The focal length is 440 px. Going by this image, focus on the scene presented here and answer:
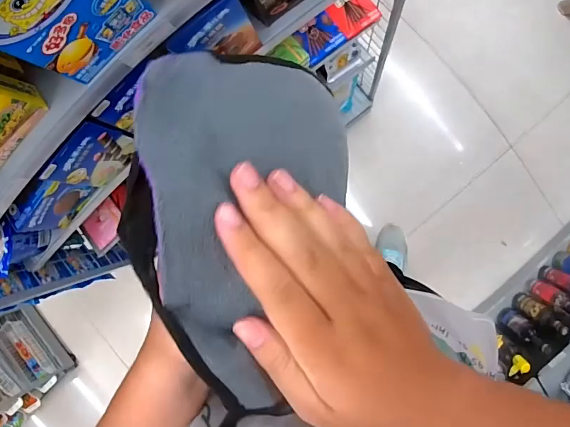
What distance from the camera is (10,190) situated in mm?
375

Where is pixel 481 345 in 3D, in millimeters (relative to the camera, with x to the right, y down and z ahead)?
(234, 152, 461)

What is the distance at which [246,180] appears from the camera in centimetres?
20.8

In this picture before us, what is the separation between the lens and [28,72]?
1.198 feet

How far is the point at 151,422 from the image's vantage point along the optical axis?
263mm

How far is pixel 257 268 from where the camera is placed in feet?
0.684

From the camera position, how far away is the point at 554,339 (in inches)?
42.32

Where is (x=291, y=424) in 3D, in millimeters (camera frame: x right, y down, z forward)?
(5, 144, 272)

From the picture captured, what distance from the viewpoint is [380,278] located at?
23.7 centimetres

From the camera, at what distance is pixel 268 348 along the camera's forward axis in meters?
0.221

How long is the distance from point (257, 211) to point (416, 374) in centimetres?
12.5

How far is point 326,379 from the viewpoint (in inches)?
8.40

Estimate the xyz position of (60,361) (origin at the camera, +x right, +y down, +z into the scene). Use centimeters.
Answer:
(-87.0, 55.9, 144.9)
